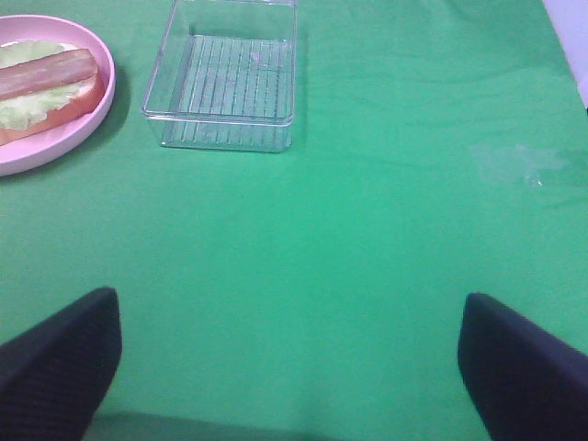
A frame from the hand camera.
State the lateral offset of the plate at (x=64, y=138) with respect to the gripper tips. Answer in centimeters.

left 19.0 cm

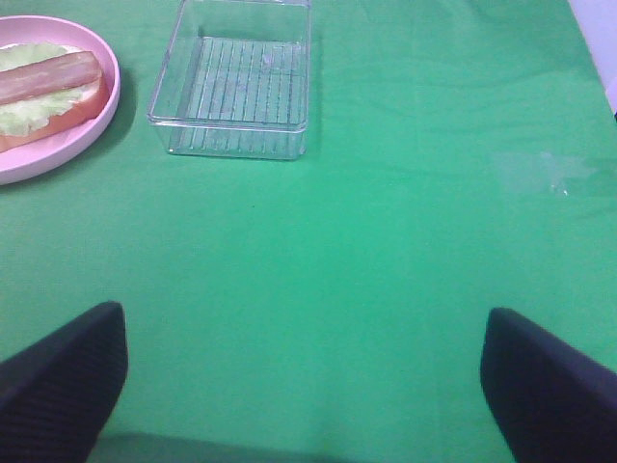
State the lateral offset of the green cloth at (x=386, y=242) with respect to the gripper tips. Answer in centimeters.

right 6.8 cm

